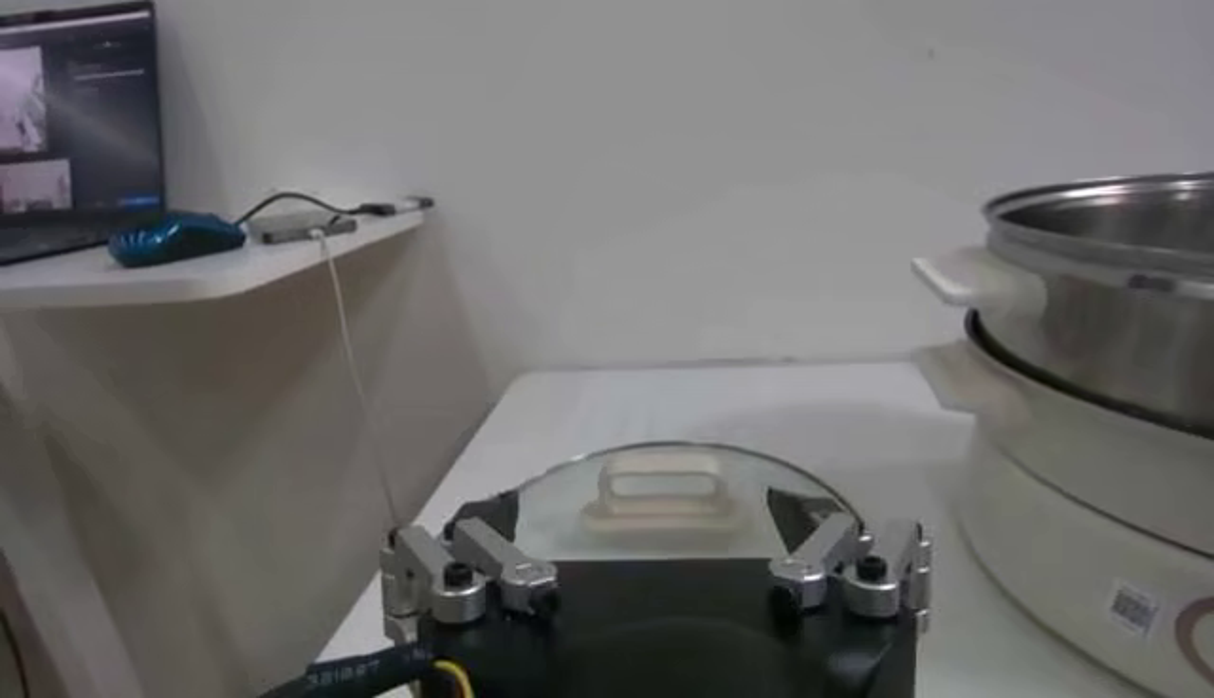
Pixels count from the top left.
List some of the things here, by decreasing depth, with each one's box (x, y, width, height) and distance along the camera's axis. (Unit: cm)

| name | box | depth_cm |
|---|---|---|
| laptop | [0, 2, 165, 262] | 71.7 |
| blue computer mouse | [108, 212, 139, 55] | 48.6 |
| glass pot lid | [476, 442, 383, 118] | 42.4 |
| white electric cooker | [914, 174, 300, 524] | 28.4 |
| stainless steel steamer pot | [914, 173, 300, 263] | 26.6 |

